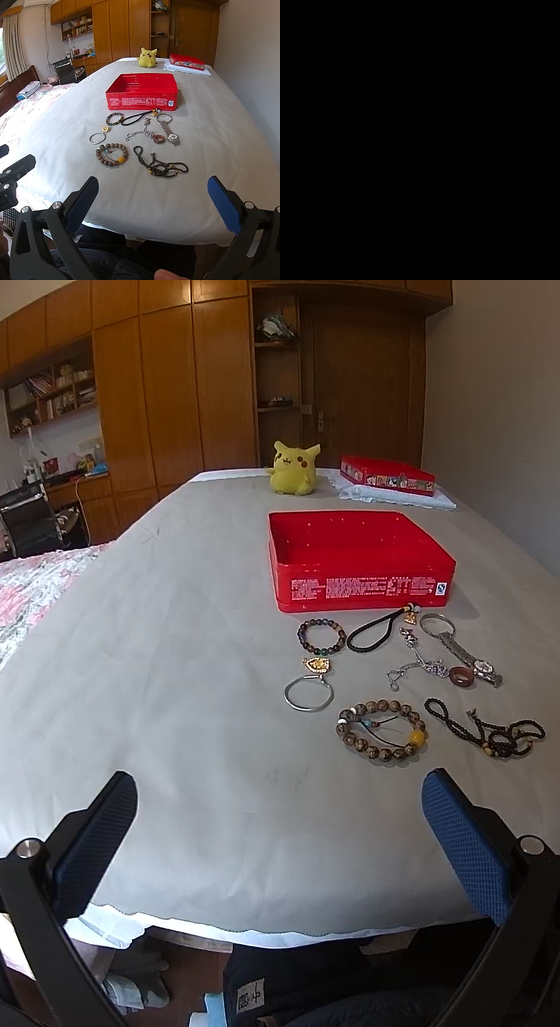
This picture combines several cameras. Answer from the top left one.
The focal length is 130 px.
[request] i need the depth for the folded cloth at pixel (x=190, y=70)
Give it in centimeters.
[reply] 79.1
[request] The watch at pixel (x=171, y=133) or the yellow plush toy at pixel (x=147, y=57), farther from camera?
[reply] yellow plush toy
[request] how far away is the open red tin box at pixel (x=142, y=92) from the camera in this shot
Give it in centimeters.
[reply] 40.9
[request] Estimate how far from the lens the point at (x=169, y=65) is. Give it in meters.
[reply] 0.822
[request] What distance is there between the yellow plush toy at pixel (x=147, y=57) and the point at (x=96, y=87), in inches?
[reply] 17.6
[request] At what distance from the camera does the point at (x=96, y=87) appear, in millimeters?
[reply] 647
